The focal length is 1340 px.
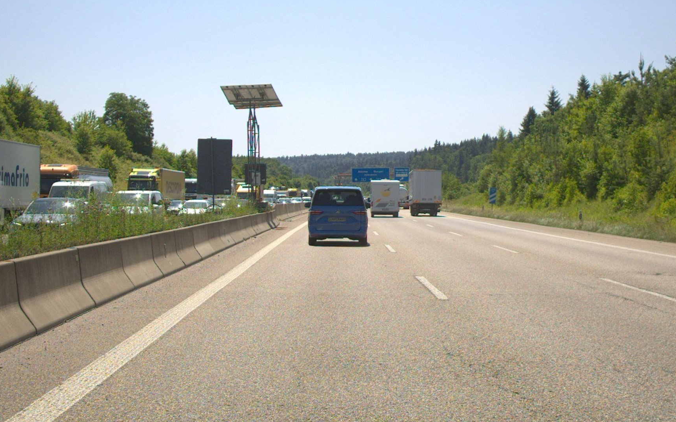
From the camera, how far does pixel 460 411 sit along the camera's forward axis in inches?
373

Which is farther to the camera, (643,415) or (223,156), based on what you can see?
(223,156)

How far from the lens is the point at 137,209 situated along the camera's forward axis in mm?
25265

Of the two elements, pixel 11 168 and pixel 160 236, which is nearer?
pixel 160 236

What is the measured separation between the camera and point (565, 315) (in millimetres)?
17087

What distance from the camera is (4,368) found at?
11.4 meters

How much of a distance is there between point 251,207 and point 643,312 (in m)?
34.3

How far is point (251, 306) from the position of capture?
17843 mm

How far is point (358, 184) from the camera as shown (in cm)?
4071

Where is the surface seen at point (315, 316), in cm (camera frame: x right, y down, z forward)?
(-28, 129, 1643)

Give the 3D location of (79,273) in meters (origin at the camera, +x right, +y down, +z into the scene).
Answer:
(-3.26, 0.78, 16.93)

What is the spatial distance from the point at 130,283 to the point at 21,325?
661cm

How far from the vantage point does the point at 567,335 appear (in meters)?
14.7

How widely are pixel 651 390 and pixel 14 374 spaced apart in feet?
17.0

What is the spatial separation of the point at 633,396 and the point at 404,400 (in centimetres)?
176

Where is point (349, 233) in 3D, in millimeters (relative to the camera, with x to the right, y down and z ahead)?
(350, 679, 41229)

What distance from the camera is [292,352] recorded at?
1284 centimetres

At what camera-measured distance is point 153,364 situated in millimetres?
11836

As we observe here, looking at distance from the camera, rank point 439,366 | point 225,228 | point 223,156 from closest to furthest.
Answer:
point 439,366
point 225,228
point 223,156

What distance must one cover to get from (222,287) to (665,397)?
12.0 metres

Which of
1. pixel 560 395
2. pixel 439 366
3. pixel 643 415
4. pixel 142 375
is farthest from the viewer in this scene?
pixel 439 366

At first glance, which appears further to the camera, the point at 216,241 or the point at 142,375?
the point at 216,241

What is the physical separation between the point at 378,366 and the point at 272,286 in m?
10.0
